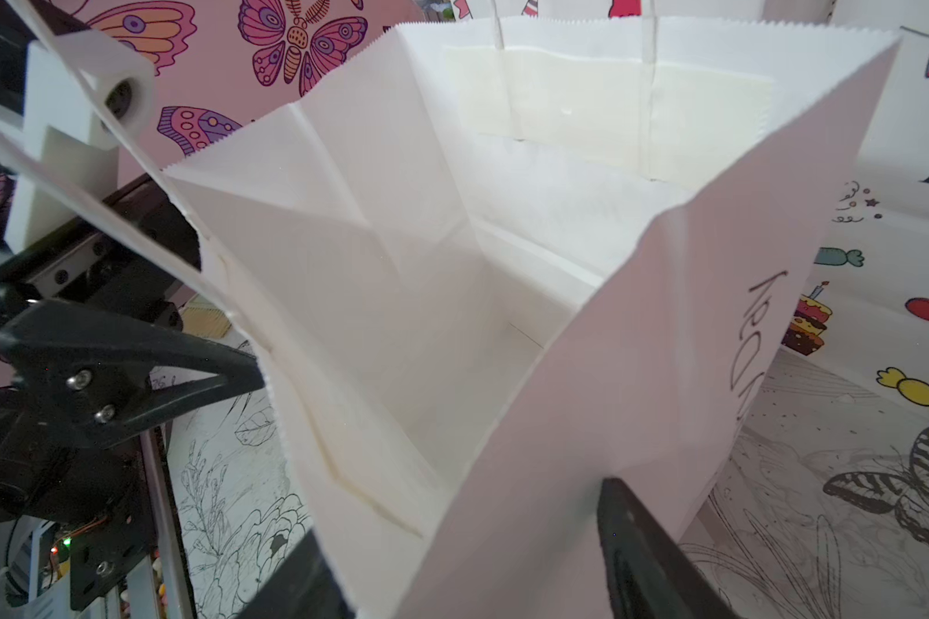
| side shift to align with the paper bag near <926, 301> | 25.1 cm right |
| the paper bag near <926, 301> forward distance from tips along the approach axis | 13.3 cm |
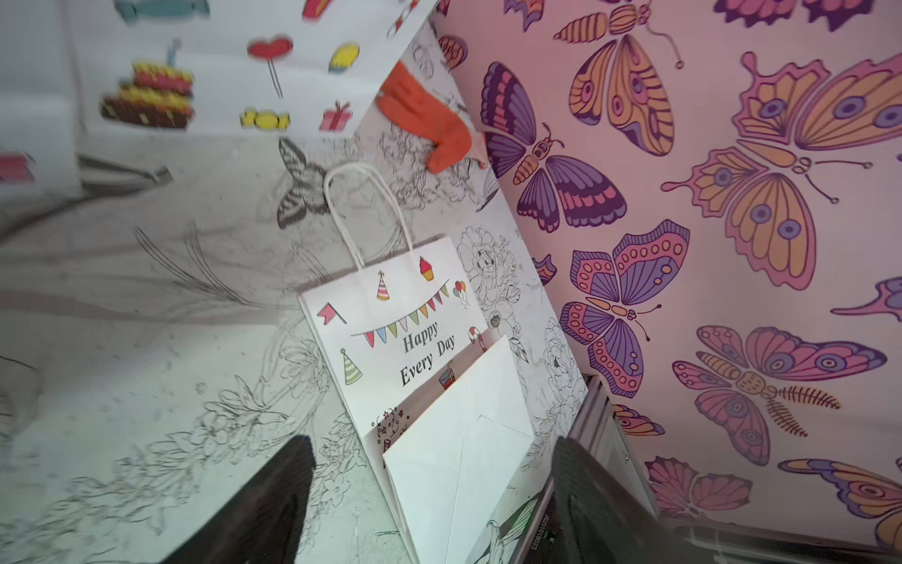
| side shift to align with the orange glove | 3.6 cm left |
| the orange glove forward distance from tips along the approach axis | 41.0 cm |
